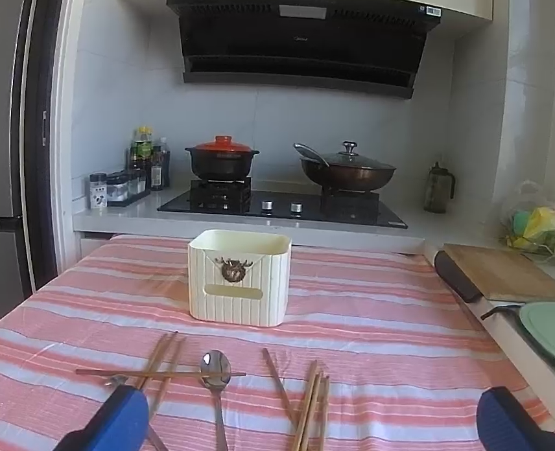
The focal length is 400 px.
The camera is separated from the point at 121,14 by 1207 millimeters.
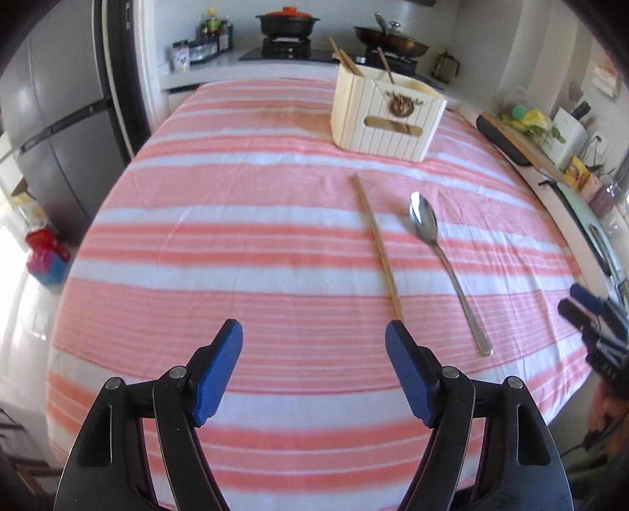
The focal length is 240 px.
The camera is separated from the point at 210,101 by 443 millimeters.
